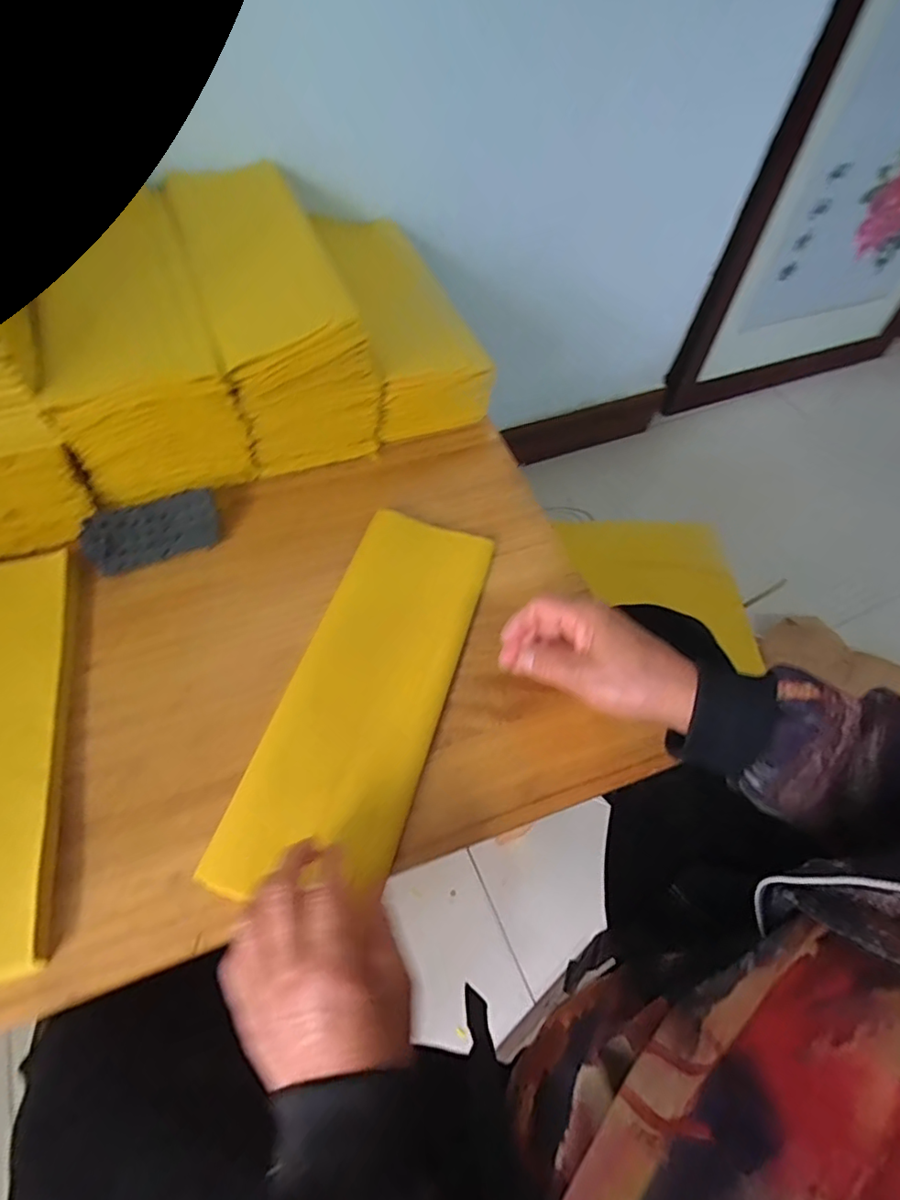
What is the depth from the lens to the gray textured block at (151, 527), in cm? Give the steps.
Opposite edges: (81, 549), (221, 517)
True size across the line of sight ≈ 12.4 cm
Size in pixels = √((221 − 81)² + (549 − 517)²) = 144 px
Focal length ≈ 550 px
Depth = focal length × true size / size in pixels = 550 × 12.4 / 144 = 47.4 cm
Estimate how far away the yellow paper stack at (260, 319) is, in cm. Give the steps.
Opposite edges: (234, 171), (331, 465)
True size across the line of sight ≈ 31.5 cm
Size in pixels = √((331 − 234)² + (465 − 171)²) = 310 px
Depth = focal length × true size / size in pixels = 550 × 31.5 / 310 = 55.9 cm
